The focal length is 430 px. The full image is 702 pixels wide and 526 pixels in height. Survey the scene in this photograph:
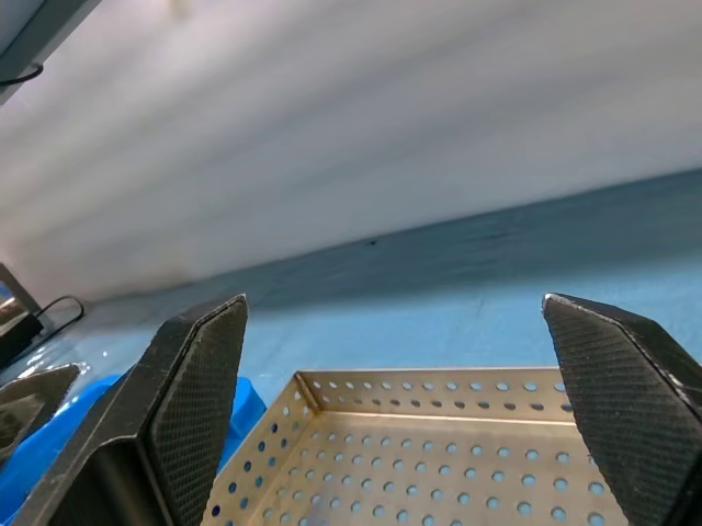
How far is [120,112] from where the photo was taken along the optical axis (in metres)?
0.66

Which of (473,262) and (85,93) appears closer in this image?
(473,262)

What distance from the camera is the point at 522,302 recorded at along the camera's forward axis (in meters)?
0.32

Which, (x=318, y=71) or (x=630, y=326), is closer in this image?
(x=630, y=326)

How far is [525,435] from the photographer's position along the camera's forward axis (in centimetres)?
22.2

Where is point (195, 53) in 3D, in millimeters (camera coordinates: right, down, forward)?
(-190, -266, 540)

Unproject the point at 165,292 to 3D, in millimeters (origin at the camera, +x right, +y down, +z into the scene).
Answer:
(-350, 56, 834)

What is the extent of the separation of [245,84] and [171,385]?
54.3 cm

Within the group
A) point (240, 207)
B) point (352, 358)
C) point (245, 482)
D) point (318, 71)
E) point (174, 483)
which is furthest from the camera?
point (240, 207)

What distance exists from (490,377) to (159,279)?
2.553 ft

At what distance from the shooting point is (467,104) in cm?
44.4

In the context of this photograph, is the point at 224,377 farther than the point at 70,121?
No

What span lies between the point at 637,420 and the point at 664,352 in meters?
0.01

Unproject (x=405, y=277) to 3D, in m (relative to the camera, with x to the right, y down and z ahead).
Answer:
(0.060, 0.015, 0.437)

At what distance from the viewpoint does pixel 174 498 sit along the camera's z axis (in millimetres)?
64

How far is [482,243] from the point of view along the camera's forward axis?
0.43 meters

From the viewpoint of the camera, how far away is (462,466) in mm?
222

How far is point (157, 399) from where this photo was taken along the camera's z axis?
0.06 metres

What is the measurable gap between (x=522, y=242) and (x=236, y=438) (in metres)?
0.29

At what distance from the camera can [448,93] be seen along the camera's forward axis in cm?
44.7

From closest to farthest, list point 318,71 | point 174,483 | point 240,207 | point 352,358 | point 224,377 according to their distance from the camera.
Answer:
1. point 174,483
2. point 224,377
3. point 352,358
4. point 318,71
5. point 240,207

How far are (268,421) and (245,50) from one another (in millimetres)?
434

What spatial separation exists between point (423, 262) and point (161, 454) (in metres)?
0.40
